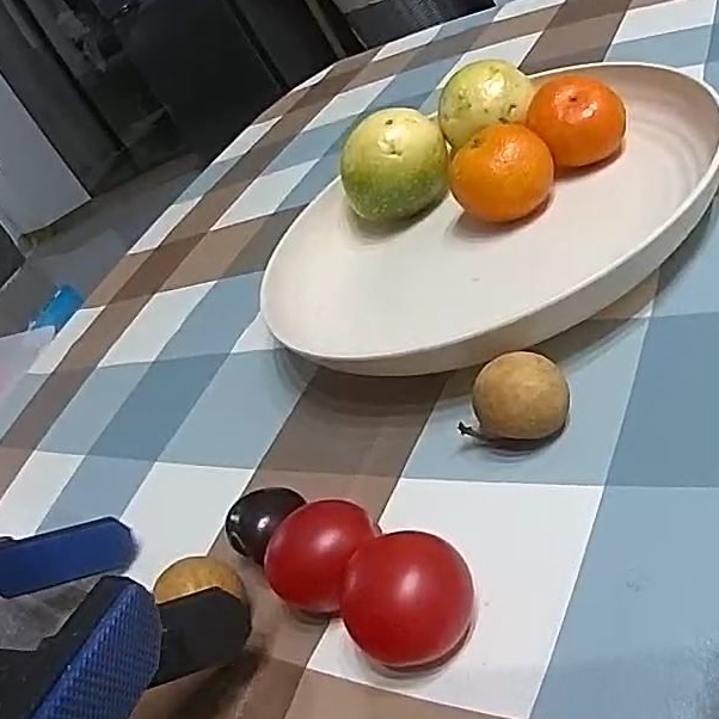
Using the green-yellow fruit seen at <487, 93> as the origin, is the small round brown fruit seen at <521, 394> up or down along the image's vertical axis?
down

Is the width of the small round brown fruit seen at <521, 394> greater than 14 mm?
yes

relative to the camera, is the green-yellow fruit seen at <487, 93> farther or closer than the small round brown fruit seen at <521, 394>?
farther

